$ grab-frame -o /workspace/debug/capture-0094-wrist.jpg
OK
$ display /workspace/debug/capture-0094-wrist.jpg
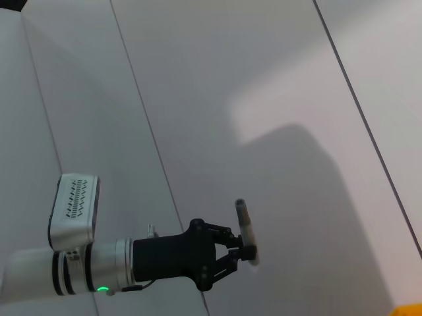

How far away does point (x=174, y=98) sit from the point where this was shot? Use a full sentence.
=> From where the picture was taken, point (x=174, y=98) is about 31 in away.
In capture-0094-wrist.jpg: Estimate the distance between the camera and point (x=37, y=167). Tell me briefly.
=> The camera is separated from point (x=37, y=167) by 41 in.
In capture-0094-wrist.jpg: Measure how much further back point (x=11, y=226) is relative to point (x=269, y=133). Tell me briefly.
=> Relative to point (x=269, y=133), point (x=11, y=226) is further back by 12 in.
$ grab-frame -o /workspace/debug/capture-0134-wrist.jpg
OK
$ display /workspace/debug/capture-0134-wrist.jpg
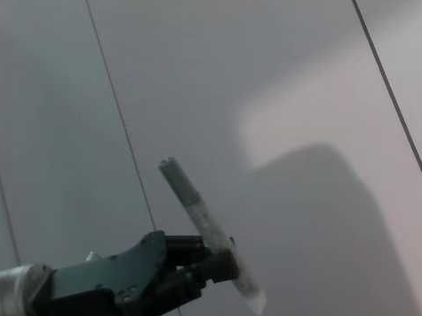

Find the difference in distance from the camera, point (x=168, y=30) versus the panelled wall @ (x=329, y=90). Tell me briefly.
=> Depth-wise, point (x=168, y=30) exceeds the panelled wall @ (x=329, y=90) by 7 in.
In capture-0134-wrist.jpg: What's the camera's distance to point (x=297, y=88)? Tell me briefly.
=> The distance from the camera to point (x=297, y=88) is 25 in.
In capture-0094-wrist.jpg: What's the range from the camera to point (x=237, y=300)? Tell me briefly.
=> The depth of point (x=237, y=300) is 28 in.
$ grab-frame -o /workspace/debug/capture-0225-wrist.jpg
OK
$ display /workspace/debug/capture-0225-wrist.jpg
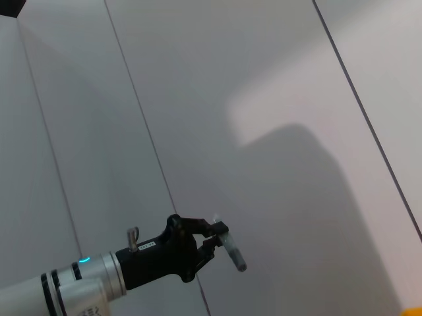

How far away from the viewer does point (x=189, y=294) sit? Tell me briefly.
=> Looking through the camera, point (x=189, y=294) is about 30 in away.
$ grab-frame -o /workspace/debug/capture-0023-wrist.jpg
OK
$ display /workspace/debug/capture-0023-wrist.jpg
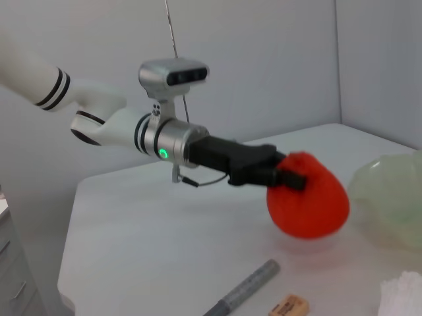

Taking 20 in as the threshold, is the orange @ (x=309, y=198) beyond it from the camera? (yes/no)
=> no
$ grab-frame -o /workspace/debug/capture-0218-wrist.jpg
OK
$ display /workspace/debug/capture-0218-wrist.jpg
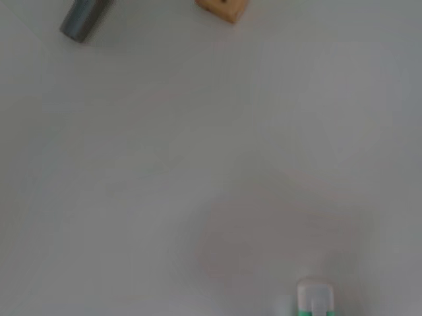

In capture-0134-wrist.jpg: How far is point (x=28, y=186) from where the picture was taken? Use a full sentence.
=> The estimated depth of point (x=28, y=186) from the camera is 41 in.
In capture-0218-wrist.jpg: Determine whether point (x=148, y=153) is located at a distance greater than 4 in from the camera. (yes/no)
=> yes
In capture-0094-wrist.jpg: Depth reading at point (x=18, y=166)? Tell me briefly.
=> The distance between the lens and point (x=18, y=166) is 40 in.
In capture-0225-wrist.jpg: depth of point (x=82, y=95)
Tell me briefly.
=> Measured from the camera, point (x=82, y=95) is 39 in away.
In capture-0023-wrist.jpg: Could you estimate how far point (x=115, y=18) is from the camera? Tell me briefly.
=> The photo places point (x=115, y=18) at a depth of 31 in.
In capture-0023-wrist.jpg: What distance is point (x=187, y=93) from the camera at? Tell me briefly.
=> Point (x=187, y=93) sits 34 in from the camera.
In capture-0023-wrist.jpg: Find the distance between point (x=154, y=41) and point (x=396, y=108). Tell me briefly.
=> Point (x=154, y=41) and point (x=396, y=108) are 19 in apart.
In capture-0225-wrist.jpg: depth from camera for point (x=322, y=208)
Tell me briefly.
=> Point (x=322, y=208) lies at roughly 23 in from the camera.
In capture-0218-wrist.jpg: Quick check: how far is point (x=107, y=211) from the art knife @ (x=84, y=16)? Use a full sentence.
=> The vector from point (x=107, y=211) to the art knife @ (x=84, y=16) has a length of 4 in.
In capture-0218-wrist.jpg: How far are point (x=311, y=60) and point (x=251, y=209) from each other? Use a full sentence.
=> Taking depth into account, point (x=311, y=60) and point (x=251, y=209) are 3 in apart.
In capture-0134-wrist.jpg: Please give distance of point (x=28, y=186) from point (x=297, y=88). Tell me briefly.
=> The Euclidean distance from point (x=28, y=186) to point (x=297, y=88) measures 24 in.
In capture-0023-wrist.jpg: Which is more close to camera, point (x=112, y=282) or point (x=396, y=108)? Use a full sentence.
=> Of point (x=112, y=282) and point (x=396, y=108), the camera is closer to point (x=112, y=282).
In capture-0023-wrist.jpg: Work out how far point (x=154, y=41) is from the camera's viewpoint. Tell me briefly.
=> Point (x=154, y=41) has a depth from the camera of 32 in.
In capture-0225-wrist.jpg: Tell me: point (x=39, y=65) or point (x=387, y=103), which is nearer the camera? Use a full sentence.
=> Between point (x=39, y=65) and point (x=387, y=103), the one closer to the camera is point (x=387, y=103).
